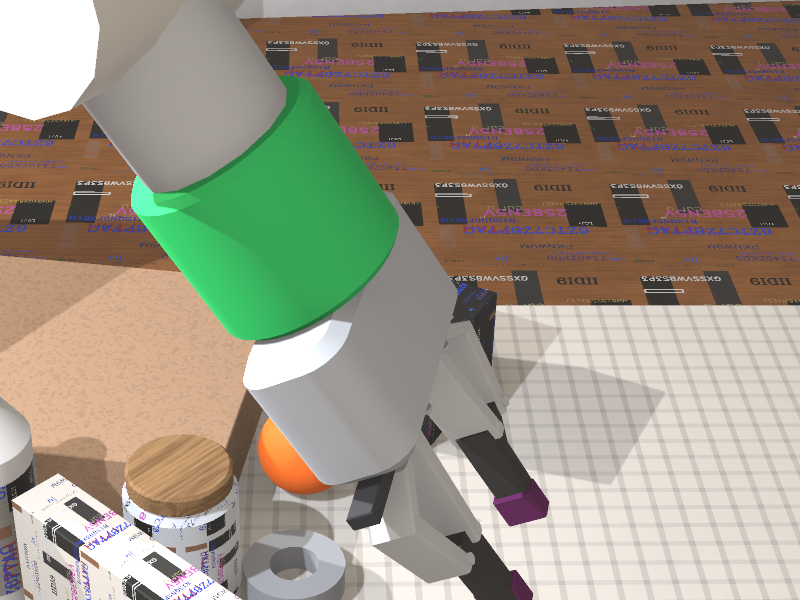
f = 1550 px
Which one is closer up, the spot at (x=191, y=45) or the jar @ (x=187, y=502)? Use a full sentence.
Of the spot at (x=191, y=45) and the jar @ (x=187, y=502), the camera is closer to the spot at (x=191, y=45).
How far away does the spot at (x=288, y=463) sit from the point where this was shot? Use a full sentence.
The spot at (x=288, y=463) is at a depth of 105.0 cm.
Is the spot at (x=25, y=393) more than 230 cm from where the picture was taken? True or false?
False.
